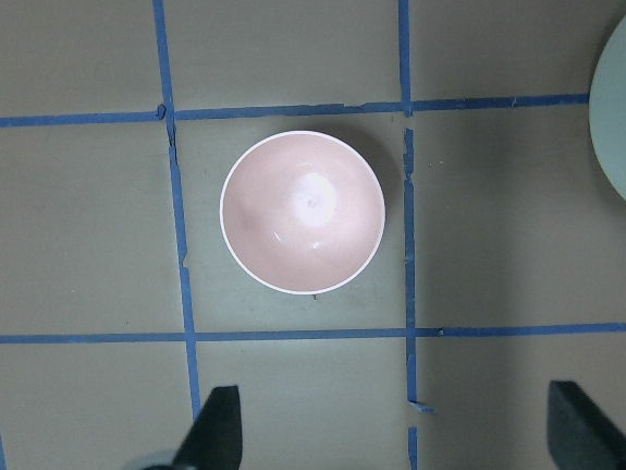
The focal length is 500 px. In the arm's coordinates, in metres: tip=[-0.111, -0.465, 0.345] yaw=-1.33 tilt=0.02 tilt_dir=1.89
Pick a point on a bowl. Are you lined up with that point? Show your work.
Bowl: pixel (301, 197)
Going straight down, the gripper lands at: (375, 241)
Gap right in the image ≈ -0.074 m
Gap up in the image ≈ 0.038 m
Image right, in the arm's axes = (cos(yaw), sin(yaw)) = (cos(-1.33), sin(-1.33)) = (0.238, -0.971)
Image up, in the arm's axes = (-sin(yaw), cos(yaw)) = (0.971, 0.238)
Move = gap right · image right + gap up · image up = -0.074 · (0.238, -0.971) + 0.038 · (0.971, 0.238) = (0.019, 0.081) m
Goal = tip + move = (-0.111, -0.465) + (0.019, 0.081) = (-0.092, -0.384) m
Distance to move = √(0.019² + 0.081²) = 0.083 m
Lined up (within 0.02 m)? 0.083 ≥ 0.02, so no
